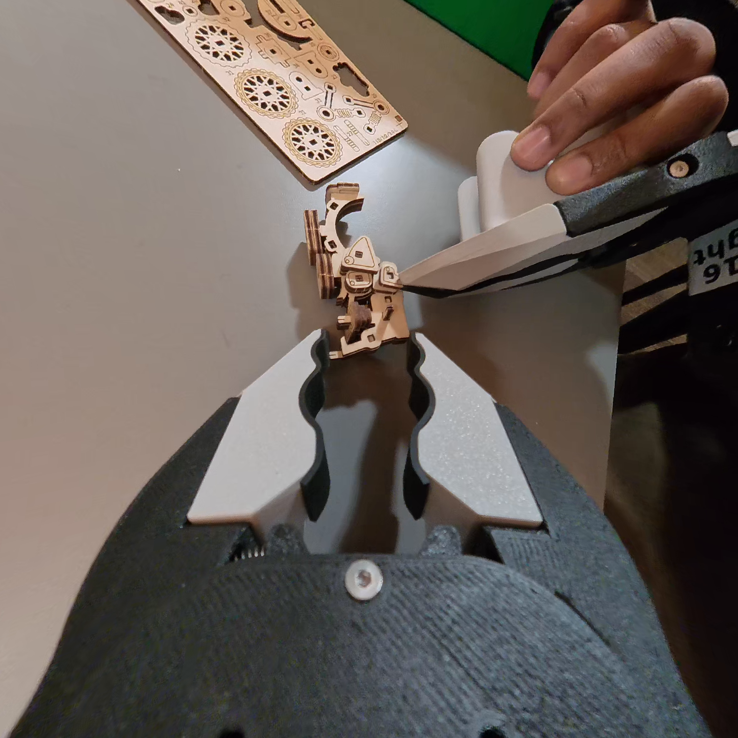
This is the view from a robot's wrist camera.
Q1. For this photo, is pixel <430, 282> or pixel <298, 111> closer to the camera?
A1. pixel <430, 282>

Q2. For this photo, is pixel <677, 698> or pixel <696, 180> closer to the camera?
A2. pixel <677, 698>

Q3. Pixel <378, 423> — depth?
A3. 0.153 m

Q4. Can you estimate how far pixel <298, 111> is from pixel <696, 180>?
A4. 0.189 m

Q5. Judge whether pixel <311, 303> lies more than 0.3 m away from the camera.
A5. no

Q6. What distance separates pixel <378, 423> from pixel <430, 282>?
A6. 0.071 m

